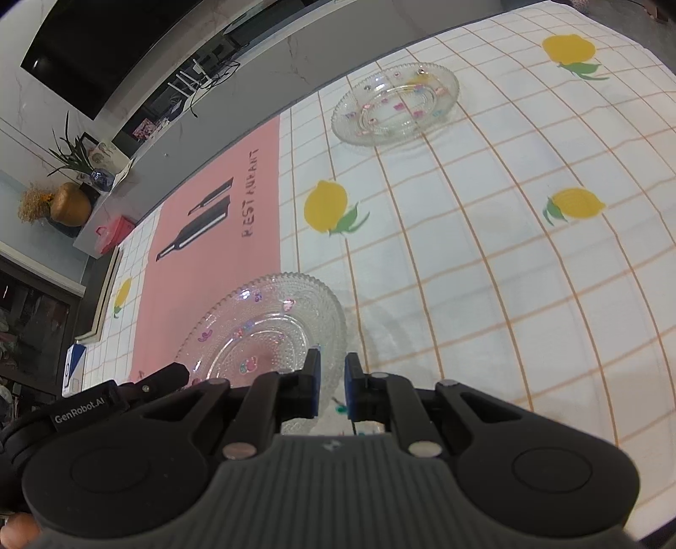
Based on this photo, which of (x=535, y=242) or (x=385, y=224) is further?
(x=385, y=224)

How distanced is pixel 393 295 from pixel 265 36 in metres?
1.635

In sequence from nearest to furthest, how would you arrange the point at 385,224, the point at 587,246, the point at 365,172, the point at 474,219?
the point at 587,246 → the point at 474,219 → the point at 385,224 → the point at 365,172

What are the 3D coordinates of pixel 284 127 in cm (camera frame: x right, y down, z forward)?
(-6.9, -22.5, 40.8)

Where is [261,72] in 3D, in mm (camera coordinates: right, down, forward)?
(-312, -939, 1146)

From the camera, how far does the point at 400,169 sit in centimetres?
26.6

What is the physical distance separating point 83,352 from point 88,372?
73 millimetres

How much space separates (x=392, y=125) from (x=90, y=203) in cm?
240.9

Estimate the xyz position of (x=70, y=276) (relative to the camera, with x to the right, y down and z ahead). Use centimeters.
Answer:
(-217.3, -7.5, 196.5)

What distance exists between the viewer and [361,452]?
0.056 metres

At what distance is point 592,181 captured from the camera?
0.549 ft

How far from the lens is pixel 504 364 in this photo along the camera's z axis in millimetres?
165

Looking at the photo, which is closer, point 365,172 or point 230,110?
point 365,172

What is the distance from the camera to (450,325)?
0.193 m

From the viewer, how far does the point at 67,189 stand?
1574mm

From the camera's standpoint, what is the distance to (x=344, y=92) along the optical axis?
371 mm

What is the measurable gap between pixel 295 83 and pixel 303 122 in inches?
42.87

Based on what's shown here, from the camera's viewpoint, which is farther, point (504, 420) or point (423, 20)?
point (423, 20)

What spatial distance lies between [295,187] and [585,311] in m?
0.294

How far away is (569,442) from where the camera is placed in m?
0.049

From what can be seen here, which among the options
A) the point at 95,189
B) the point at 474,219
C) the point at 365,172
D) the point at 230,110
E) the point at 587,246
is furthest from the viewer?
the point at 95,189

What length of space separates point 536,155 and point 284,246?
24.3cm

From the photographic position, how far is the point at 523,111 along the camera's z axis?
0.719 ft
